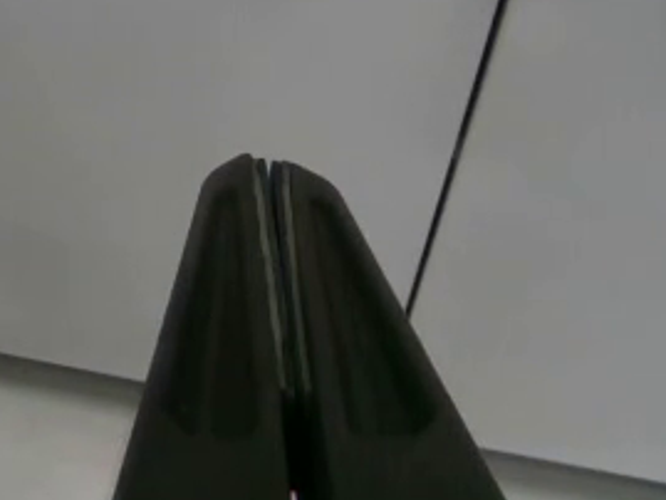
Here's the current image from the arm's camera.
### Is distance camera to the surface at (422, 73) smaller than 70 centimetres? Answer yes or no.
Yes.

### Quick one: the surface at (95, 152) or the surface at (251, 21), which is farther out from the camera?
The surface at (95, 152).

### Between the surface at (320, 127) and the surface at (610, 357), which is nearer the lens?
The surface at (320, 127).

### how far is it the surface at (422, 73) to the surface at (320, 127)
Answer in centimetres. Roughly is fine. Say it as you would aloud.
Seven centimetres.

### depth from camera for the surface at (90, 436)
Answer in centimetres. Roughly is fine. Say it as you would aloud.
Seventy-eight centimetres.

### How far do you reckon the surface at (610, 357) is from the surface at (251, 21) in centimetres? Roughly is fine. Say it as you would aloud.
Thirty-seven centimetres.

### What is the Euclidean distance between the surface at (90, 436) and the surface at (68, 308) in centimetres? Roughly is fine. Say it as you would aloud.
Nineteen centimetres.

